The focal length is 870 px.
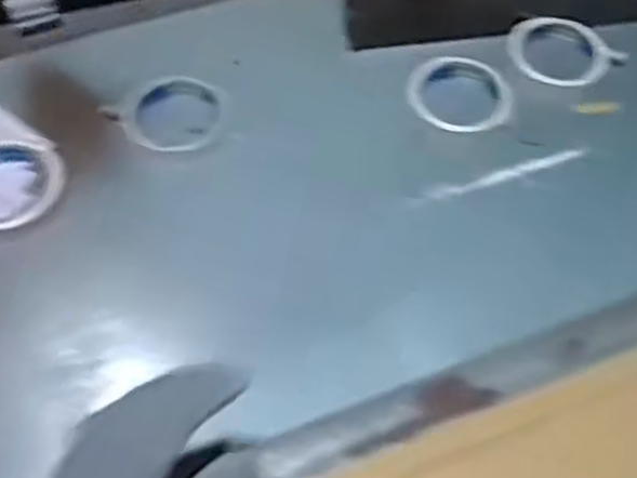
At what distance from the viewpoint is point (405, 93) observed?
78.7 centimetres

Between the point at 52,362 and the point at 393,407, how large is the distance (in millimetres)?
323

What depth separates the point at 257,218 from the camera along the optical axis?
76.7 centimetres

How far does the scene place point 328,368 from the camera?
752mm

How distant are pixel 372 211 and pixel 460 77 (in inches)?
6.07

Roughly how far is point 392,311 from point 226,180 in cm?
18.4

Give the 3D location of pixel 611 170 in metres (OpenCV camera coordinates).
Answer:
(0.256, -0.060, 0.736)

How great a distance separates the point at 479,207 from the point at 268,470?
1.070ft

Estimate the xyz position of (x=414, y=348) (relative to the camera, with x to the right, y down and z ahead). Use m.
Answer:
(0.084, 0.094, 0.741)

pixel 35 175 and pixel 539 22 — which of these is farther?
pixel 539 22

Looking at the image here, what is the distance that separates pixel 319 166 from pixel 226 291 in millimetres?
136

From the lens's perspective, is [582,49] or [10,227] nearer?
[10,227]

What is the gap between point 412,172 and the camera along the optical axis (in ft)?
2.513

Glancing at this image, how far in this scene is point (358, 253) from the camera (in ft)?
2.497

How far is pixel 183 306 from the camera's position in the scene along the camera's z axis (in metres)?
0.759

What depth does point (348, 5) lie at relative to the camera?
81.8cm

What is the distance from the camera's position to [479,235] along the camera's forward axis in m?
0.744

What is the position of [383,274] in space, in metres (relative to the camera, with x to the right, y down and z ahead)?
(0.058, 0.031, 0.757)

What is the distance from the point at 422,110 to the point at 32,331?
1.246 ft

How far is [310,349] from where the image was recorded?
2.479 ft
